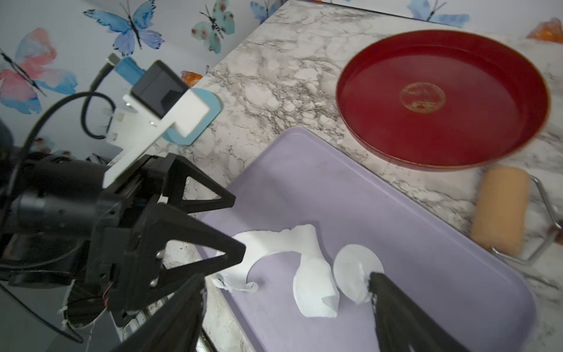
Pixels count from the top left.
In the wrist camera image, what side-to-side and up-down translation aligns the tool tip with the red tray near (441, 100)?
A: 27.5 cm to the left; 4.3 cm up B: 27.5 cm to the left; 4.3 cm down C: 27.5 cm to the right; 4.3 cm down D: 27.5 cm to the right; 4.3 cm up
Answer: D
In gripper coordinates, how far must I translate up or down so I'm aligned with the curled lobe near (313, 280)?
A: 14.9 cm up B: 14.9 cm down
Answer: B
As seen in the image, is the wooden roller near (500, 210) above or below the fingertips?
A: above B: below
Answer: A
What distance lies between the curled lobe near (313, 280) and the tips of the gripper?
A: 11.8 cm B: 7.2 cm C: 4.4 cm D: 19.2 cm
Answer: D
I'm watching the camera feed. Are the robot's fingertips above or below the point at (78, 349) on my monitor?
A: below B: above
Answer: B
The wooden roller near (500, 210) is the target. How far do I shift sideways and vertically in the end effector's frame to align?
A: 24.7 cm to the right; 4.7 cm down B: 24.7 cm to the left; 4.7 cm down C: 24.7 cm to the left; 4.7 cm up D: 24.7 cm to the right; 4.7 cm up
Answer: A
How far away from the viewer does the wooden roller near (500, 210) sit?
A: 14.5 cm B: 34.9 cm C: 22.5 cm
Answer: C
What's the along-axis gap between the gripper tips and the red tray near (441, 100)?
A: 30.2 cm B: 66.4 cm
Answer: A
